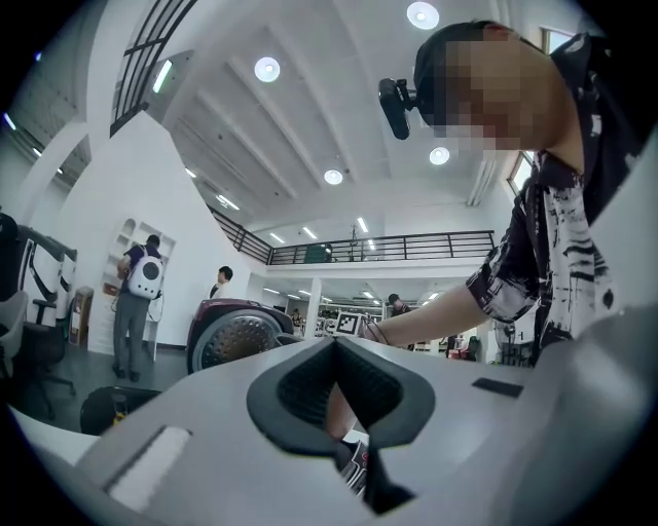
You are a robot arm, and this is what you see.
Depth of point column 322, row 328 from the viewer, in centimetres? 452.0 cm.
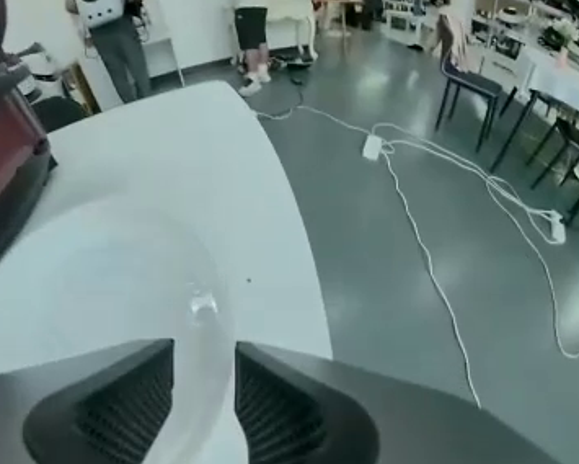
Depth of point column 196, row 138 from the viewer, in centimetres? 31.7 cm.
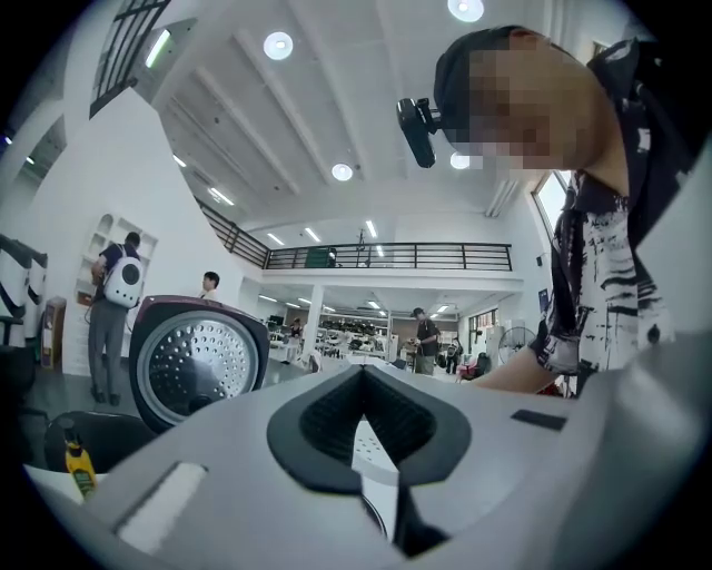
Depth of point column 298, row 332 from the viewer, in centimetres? 556.6 cm.
